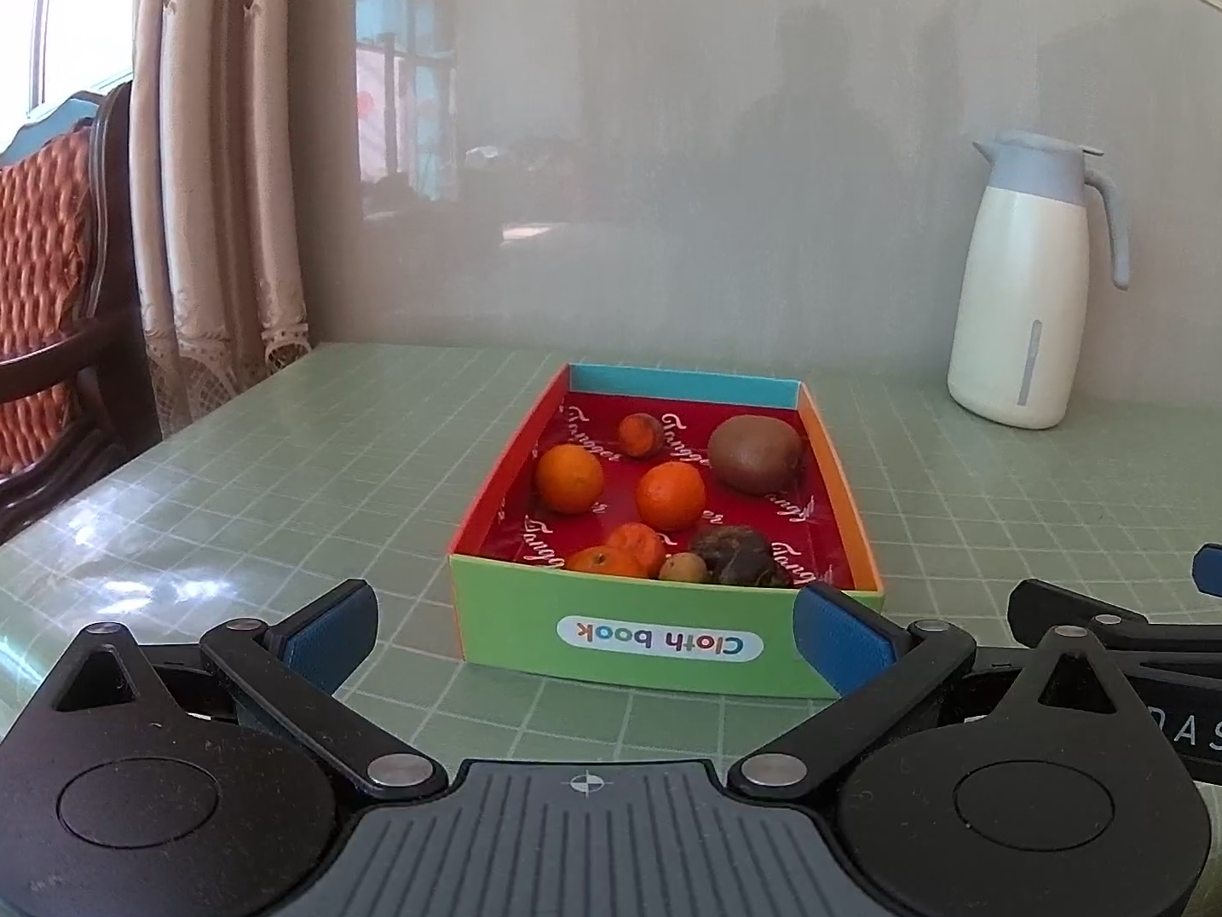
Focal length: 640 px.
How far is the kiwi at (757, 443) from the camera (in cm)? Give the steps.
True size: about 4.8 cm
Edges: (749, 493), (762, 416)
Size in pixels = sqrt((762 - 749)^2 + (493 - 416)^2) = 78 px
Distance from the camera = focal length * true size / size in pixels = 640 * 4.8 / 78 = 39.4 cm
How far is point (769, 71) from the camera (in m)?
0.531
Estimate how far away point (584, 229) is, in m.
0.636
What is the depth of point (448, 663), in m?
0.252
